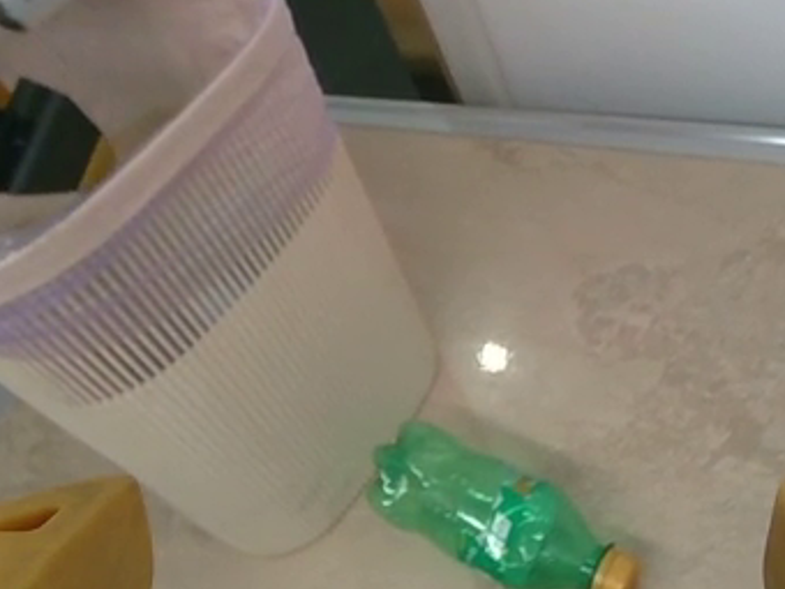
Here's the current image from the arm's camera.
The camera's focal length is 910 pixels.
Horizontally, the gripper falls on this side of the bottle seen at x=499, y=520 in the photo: left
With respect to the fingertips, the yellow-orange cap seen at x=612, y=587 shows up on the right side of the frame.
